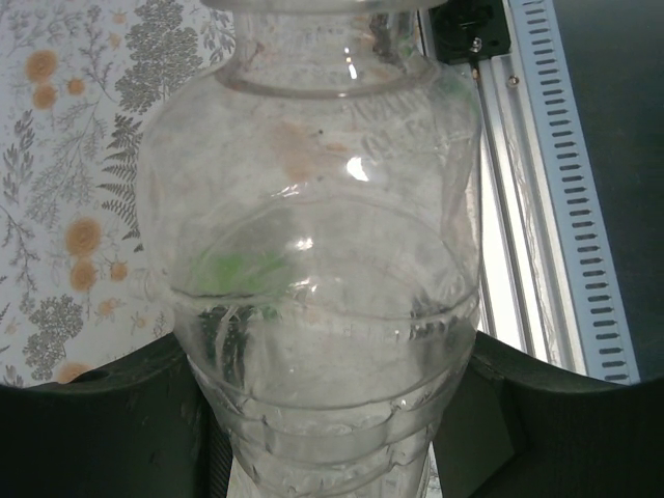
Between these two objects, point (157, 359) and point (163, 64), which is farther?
point (163, 64)

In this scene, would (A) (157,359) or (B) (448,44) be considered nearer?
(A) (157,359)

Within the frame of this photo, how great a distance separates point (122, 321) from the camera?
1.310 ft

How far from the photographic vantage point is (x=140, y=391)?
0.228 ft

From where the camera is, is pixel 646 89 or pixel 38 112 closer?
pixel 646 89

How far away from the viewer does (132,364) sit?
0.267ft

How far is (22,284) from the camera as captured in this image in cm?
41.9

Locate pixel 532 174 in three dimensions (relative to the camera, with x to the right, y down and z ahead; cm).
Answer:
(19.2, -7.0, 37.8)

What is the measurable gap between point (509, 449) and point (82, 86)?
0.536 m

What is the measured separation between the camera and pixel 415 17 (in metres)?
0.417

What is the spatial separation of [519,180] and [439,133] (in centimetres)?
8.7

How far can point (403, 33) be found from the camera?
0.409 meters

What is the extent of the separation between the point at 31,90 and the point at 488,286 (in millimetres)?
536

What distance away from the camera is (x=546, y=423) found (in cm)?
6.2

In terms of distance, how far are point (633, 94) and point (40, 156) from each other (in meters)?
0.609

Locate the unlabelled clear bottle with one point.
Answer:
(323, 260)

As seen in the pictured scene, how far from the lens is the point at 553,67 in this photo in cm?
39.3

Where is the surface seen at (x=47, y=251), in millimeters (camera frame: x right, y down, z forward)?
(-294, 2, 422)
